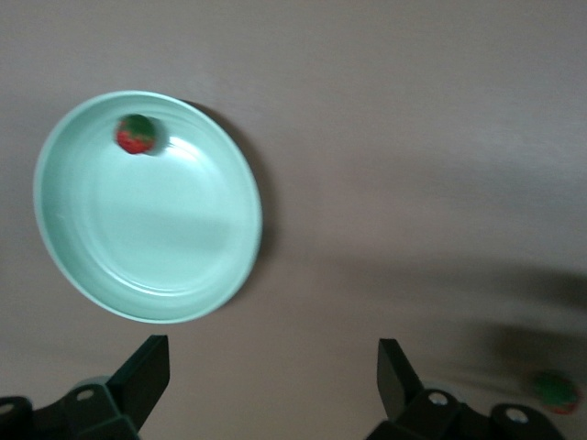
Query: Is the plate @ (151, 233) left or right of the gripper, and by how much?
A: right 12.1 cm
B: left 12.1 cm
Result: B: left 12.1 cm
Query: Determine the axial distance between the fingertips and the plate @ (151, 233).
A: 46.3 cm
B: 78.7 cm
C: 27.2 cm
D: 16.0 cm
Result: D: 16.0 cm
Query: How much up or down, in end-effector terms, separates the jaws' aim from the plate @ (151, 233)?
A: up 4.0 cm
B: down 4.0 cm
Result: A: up 4.0 cm
